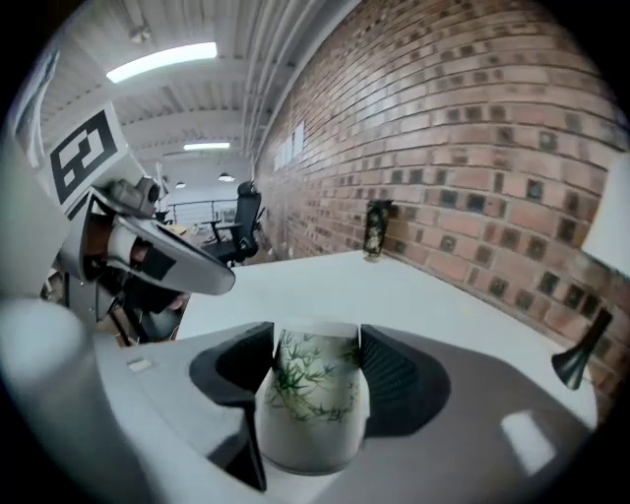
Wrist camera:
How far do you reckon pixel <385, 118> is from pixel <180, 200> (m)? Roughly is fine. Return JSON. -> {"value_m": 5.6}
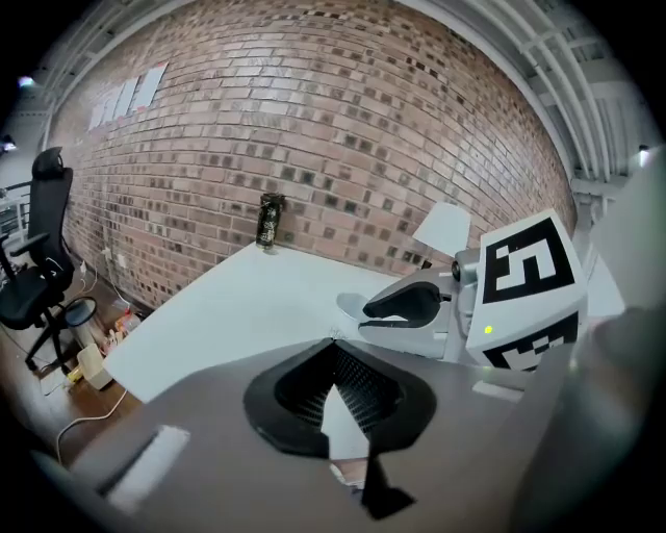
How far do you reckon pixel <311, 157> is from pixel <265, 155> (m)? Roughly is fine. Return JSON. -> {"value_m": 0.2}
